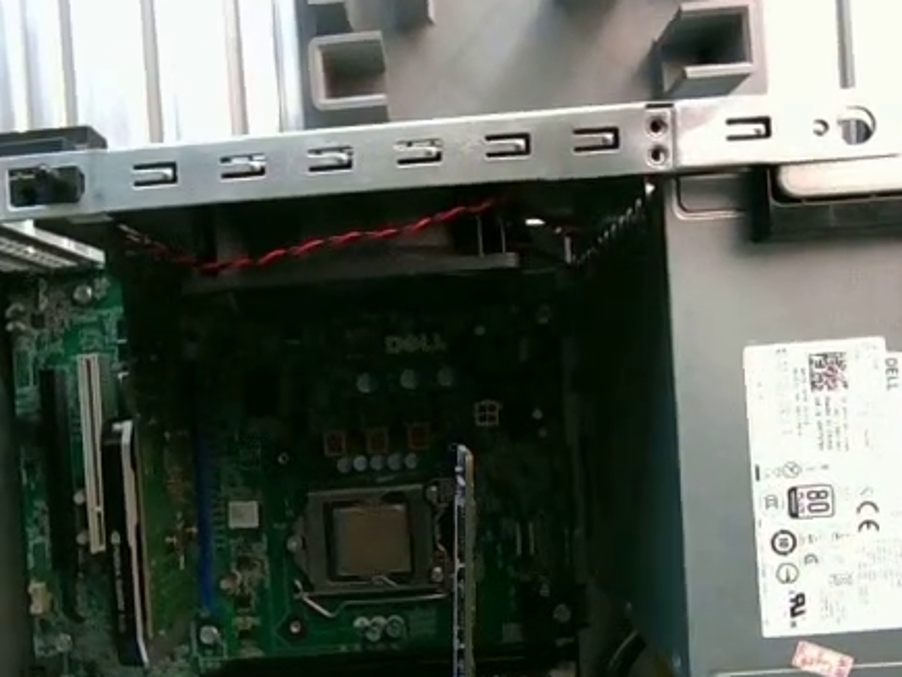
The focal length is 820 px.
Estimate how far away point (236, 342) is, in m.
0.36
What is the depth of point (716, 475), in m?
0.22
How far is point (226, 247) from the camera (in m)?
0.22
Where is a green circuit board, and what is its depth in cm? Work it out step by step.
Location: (294, 427)
Endpoints: (26, 547), (574, 524)
Size in pixels = sqrt((574 - 26)**2 + (547 - 524)**2) = 548 px
True size ~ 24.3 cm
Distance = focal length * true size / size in pixels = 820 * 24.3 / 548 = 36.4 cm
